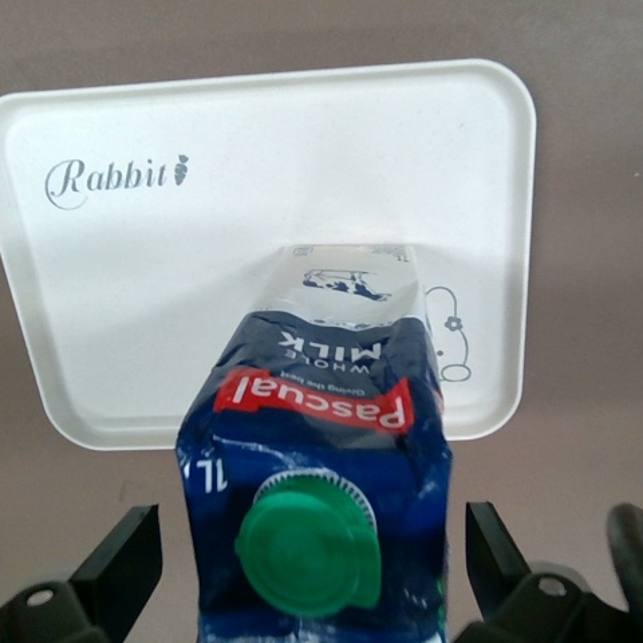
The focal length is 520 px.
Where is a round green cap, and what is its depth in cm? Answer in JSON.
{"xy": [307, 545], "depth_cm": 11.6}
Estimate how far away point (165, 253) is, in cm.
30.2
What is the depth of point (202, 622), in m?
0.13
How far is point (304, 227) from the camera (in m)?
0.29
